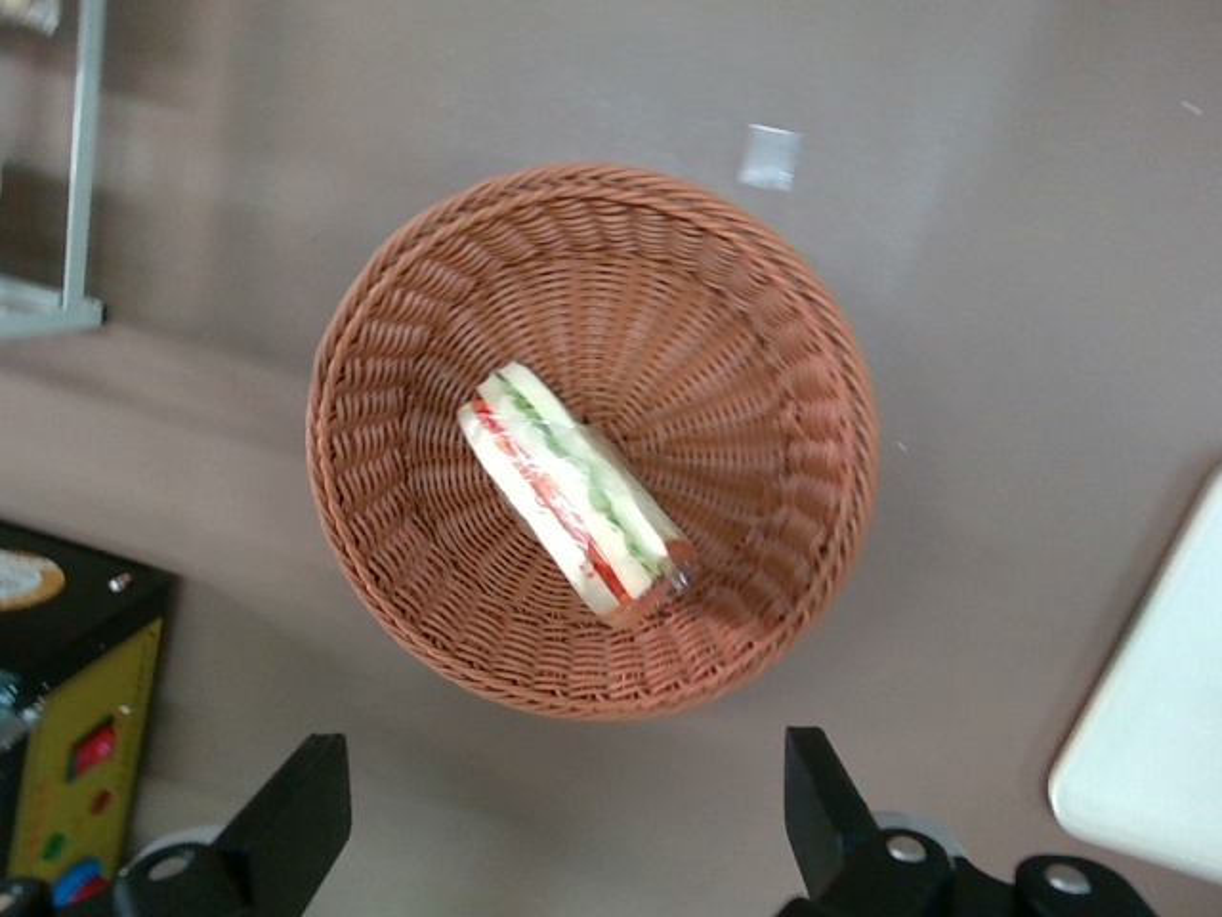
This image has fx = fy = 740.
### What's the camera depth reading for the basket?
about 16.1 inches

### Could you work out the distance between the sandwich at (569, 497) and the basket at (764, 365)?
about 5.5 inches

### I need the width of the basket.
about 11.5 inches

